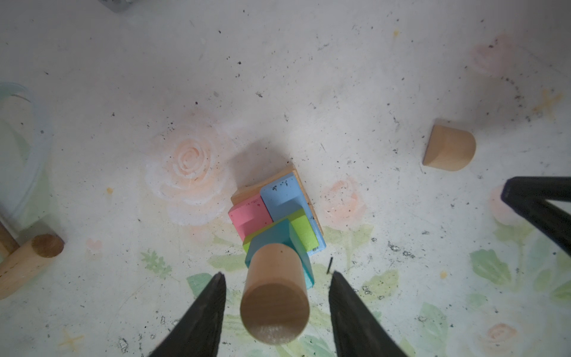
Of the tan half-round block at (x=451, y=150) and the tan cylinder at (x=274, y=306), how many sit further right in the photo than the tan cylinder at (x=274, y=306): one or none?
One.
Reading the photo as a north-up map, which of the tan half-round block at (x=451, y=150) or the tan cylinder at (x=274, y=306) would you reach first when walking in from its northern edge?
The tan half-round block.
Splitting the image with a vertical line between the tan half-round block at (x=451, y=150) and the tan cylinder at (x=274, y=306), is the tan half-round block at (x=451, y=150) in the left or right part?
Right.
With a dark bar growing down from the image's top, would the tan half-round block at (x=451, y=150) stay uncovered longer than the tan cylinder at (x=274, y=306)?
No.
